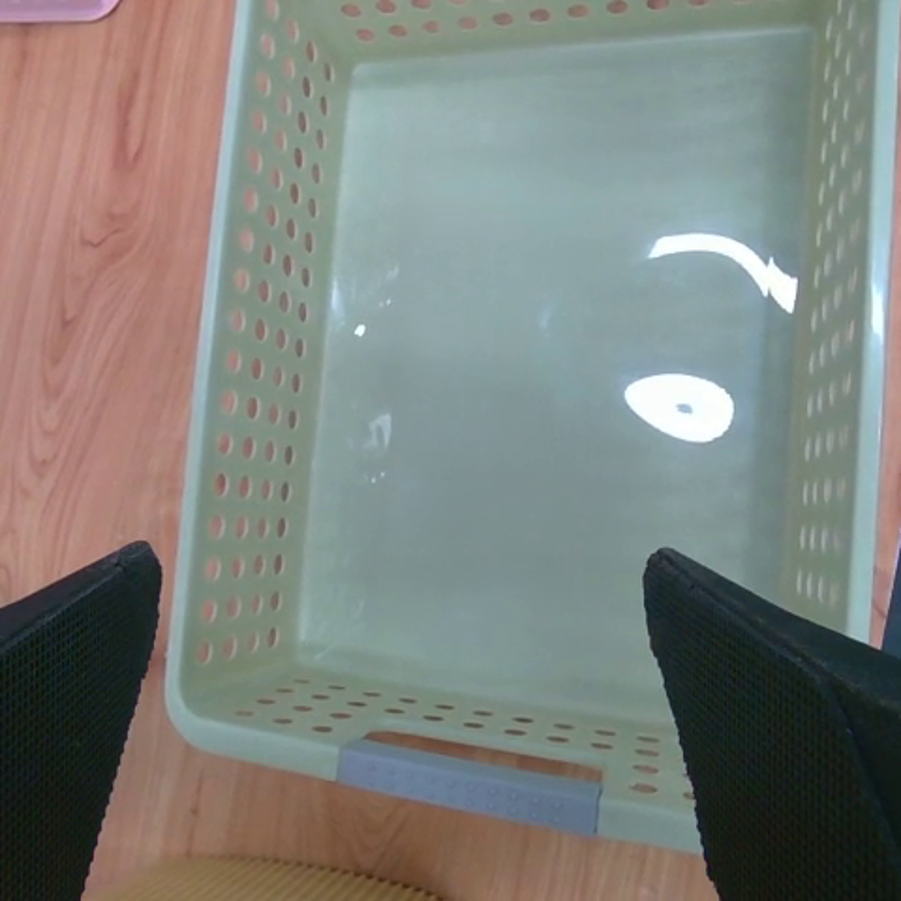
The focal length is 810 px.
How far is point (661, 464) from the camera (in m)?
0.309
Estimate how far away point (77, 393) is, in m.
0.395
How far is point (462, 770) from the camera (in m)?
0.242
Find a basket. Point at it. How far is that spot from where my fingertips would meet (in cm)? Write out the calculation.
Where the fingertips would meet: pixel (398, 559), depth: about 14.9 cm
Basket: pixel (545, 355), depth: about 32.6 cm
Forward = object depth - fingertip depth = 32.6 - 14.9 = 17.7 cm
Right of the fingertips: about 5.8 cm
Down from the fingertips: about -6.0 cm
Straight-line distance = sqrt(forward^2 + right^2 + down^2) = sqrt(17.7^2 + 5.8^2 + (-6.0)^2) = 19.6 cm
